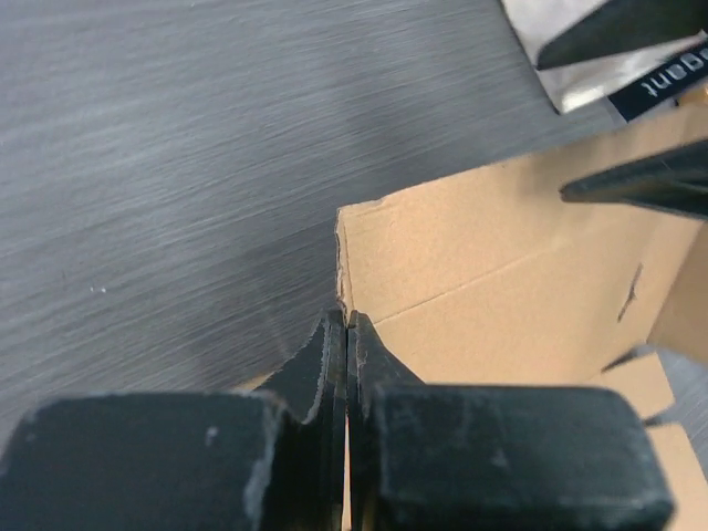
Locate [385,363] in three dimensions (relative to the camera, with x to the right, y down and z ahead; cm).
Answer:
(0.7, 2.1, 9.6)

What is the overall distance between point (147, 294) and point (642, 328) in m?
0.398

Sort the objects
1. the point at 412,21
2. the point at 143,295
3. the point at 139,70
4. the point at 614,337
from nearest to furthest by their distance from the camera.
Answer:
the point at 143,295 < the point at 139,70 < the point at 614,337 < the point at 412,21

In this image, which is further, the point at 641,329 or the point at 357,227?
the point at 641,329

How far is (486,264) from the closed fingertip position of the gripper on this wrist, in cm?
9.7

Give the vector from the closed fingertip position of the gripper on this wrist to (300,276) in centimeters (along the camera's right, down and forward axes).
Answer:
(-3.7, -1.2, 17.1)

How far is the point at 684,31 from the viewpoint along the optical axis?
0.653 feet

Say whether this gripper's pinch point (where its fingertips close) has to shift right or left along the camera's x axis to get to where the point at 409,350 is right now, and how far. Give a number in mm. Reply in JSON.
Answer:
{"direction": "right", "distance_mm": 30}

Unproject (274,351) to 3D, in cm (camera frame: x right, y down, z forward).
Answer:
(-5.6, 5.8, 30.5)

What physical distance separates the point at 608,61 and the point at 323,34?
0.256m

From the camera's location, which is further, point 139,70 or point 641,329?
point 641,329

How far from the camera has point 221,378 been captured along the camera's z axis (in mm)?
290

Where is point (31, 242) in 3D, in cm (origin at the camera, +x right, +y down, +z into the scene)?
(-20.0, -1.6, 26.5)

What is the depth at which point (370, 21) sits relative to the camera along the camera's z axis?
380 mm

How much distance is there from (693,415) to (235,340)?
0.455 m

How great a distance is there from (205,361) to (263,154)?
15.6 centimetres

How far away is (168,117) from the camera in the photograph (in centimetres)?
30.7

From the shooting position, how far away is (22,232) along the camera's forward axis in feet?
0.868

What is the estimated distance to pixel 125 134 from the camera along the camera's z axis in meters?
0.295

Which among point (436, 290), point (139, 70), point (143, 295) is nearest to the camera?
point (436, 290)

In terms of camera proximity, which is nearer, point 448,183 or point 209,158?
point 448,183

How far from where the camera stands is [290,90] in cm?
34.3

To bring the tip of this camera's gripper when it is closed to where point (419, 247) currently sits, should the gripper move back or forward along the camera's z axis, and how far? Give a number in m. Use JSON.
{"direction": "forward", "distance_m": 0.042}

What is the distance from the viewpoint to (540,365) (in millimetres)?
297

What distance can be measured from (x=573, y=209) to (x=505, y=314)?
6.8 centimetres

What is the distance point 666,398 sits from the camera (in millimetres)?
398

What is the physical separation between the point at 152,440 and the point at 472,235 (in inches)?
7.39
